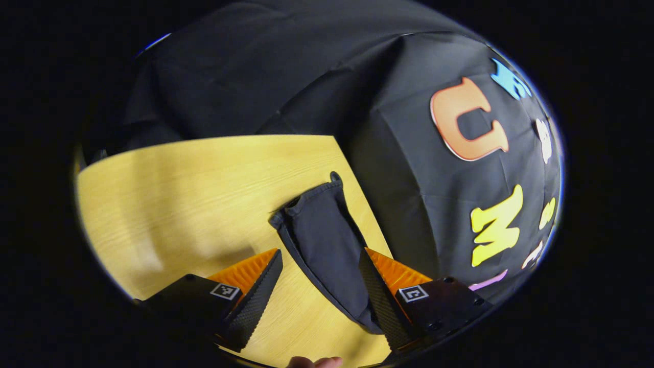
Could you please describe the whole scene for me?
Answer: A gripper with two black and orange fingers reaches over a light wood-coloured surface, where a piece of black fabric is lying. Black cloth covers the area behind and to the right, with colourful letters such as an orange U on the right side. A fingertip is also visible at the bottom edge, and the wide round view fades to black at the corners.
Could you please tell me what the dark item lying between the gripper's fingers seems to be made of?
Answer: It seems to be made of black fabric.
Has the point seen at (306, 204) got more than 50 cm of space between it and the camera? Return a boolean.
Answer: False
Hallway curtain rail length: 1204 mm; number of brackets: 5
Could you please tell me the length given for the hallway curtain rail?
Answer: The hallway curtain rail's length is given as 1204 mm.
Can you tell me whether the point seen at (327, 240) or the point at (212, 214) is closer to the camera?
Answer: Looks like the point at (212, 214).
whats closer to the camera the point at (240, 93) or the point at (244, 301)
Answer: The point at (244, 301), by the look of it.
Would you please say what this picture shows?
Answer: It shows a two-fingered gripper above a light wood-coloured surface with a dark piece of fabric on it, beside black cloth decorated with colourful letters.
